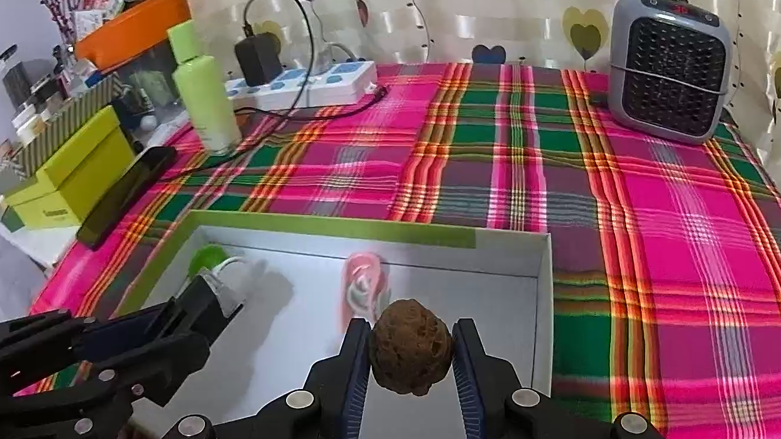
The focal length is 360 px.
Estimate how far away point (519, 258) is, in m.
0.183
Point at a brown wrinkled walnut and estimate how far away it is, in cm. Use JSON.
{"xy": [411, 352], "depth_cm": 10.2}
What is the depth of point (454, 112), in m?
0.335
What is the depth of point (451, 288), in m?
0.195
